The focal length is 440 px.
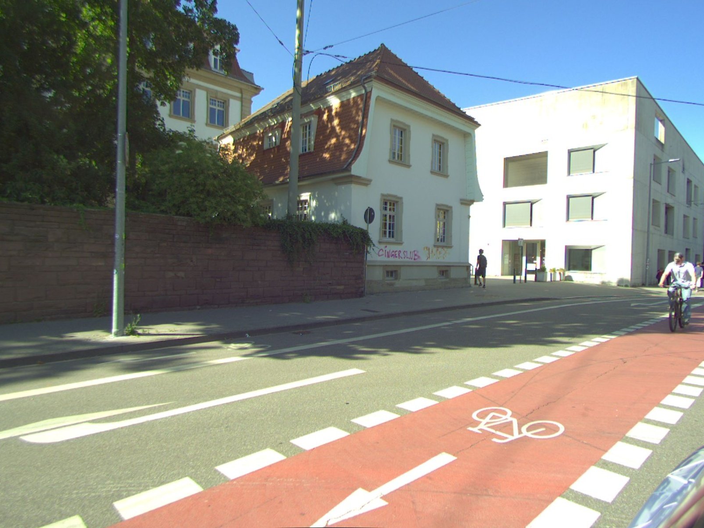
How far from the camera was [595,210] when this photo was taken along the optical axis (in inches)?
1266

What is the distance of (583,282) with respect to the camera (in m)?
29.5

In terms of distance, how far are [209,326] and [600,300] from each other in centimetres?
1597

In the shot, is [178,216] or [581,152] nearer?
[178,216]

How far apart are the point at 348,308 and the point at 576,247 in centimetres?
3138

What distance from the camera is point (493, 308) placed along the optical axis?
14541 mm

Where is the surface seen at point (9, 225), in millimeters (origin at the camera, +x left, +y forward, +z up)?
(6830, 8370, 732)

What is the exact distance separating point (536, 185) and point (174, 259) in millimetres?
30901

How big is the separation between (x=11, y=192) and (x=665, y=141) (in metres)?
42.2

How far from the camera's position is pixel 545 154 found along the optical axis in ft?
118

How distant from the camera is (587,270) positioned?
32121 mm

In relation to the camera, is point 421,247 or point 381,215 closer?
point 381,215

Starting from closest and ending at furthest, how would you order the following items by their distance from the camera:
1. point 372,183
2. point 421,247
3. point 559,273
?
1. point 372,183
2. point 421,247
3. point 559,273

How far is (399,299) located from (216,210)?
7.04m

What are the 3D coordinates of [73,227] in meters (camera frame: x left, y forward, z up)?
(6.04, 9.19, 0.77)

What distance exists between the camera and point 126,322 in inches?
343

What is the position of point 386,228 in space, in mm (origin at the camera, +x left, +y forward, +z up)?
(-1398, 18194, 1434)

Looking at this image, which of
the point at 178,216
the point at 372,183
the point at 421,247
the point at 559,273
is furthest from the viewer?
the point at 559,273

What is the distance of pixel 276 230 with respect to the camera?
13032mm

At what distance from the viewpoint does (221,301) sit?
11821mm

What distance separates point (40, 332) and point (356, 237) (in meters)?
9.66

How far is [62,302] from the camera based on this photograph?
9.11 meters

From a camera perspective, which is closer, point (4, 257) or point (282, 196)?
point (4, 257)
